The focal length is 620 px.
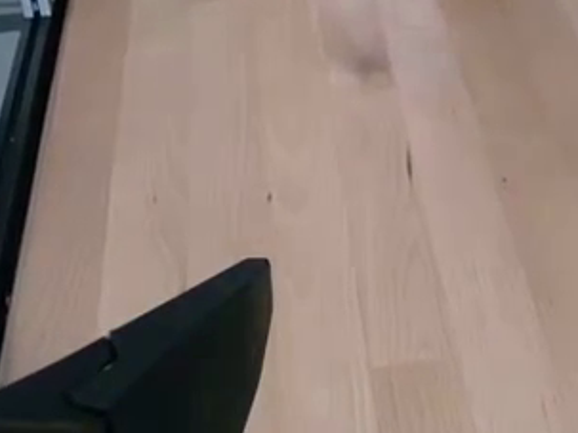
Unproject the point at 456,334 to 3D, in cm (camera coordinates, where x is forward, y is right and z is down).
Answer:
(32.3, 8.9, 6.3)

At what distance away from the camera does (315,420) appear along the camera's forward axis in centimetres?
31.4

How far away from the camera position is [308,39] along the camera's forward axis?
1.478ft

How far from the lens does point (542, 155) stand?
371 mm

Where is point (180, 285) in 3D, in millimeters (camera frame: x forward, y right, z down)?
(365, -58, 38)

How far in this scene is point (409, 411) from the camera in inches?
12.13

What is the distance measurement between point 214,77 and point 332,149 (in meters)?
0.107

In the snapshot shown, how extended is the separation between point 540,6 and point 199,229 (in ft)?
0.982

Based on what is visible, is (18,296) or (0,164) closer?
(18,296)

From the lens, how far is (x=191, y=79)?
0.445 metres

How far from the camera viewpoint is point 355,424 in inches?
12.19

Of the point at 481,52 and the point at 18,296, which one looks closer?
the point at 18,296

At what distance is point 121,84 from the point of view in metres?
0.452

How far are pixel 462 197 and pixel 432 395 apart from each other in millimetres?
120

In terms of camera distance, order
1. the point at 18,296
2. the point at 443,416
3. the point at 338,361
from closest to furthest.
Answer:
the point at 443,416 → the point at 338,361 → the point at 18,296

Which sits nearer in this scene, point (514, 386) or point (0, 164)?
point (514, 386)

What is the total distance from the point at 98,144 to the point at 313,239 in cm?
16.2

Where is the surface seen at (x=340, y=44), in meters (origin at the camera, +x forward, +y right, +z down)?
(0.444, 0.038, -0.125)

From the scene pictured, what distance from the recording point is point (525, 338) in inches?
12.43

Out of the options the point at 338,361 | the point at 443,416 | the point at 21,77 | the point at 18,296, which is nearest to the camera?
the point at 443,416

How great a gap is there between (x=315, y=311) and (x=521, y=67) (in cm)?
22.5

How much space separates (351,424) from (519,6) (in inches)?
12.83

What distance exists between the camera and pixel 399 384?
0.316m
